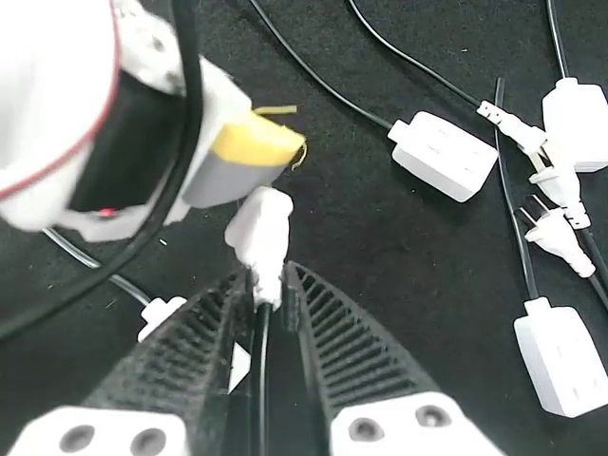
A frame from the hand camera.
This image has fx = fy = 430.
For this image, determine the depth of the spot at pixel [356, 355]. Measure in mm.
In camera coordinates, the spot at pixel [356, 355] has a depth of 94 mm.

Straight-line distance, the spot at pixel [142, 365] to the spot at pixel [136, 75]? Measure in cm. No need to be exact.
The vector from the spot at pixel [142, 365] to the spot at pixel [136, 75] has a length of 6 cm.

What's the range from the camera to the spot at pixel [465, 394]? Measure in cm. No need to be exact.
Measured from the camera, the spot at pixel [465, 394] is 22 cm away.

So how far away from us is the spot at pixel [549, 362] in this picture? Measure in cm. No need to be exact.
Seen from the camera, the spot at pixel [549, 362] lies at a depth of 21 cm.

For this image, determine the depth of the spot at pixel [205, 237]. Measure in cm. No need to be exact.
From the viewpoint of this photo, the spot at pixel [205, 237] is 23 cm away.

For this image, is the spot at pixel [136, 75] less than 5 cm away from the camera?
No.

